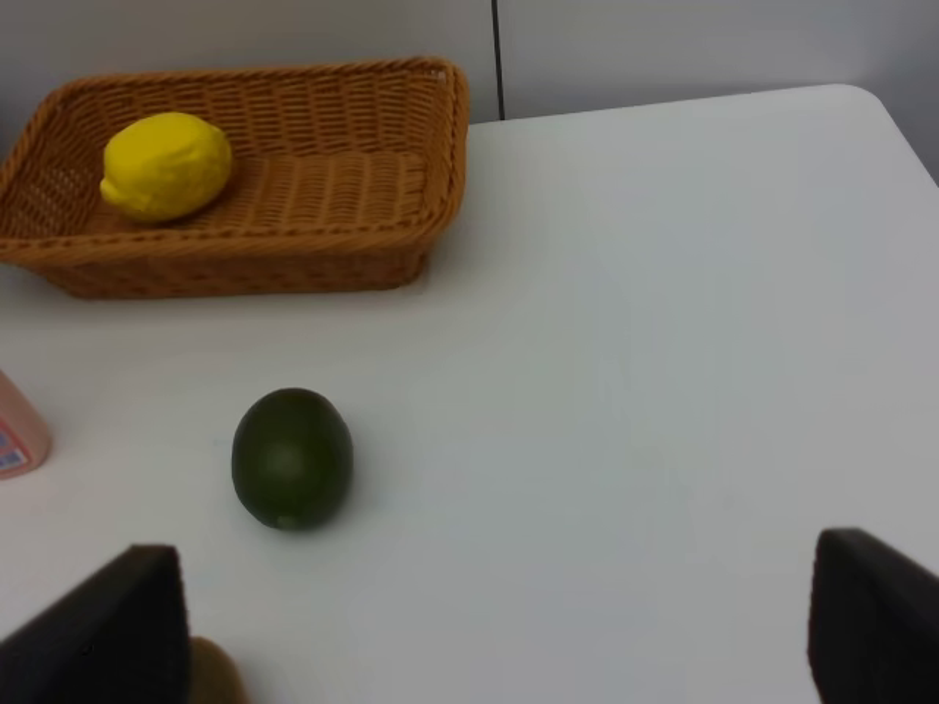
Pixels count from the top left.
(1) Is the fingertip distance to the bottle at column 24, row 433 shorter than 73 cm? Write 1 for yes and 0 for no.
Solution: 1
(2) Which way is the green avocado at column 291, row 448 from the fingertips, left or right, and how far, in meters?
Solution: About 0.085 m to the left.
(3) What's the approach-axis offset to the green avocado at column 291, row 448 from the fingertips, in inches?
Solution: 10.5 in more.
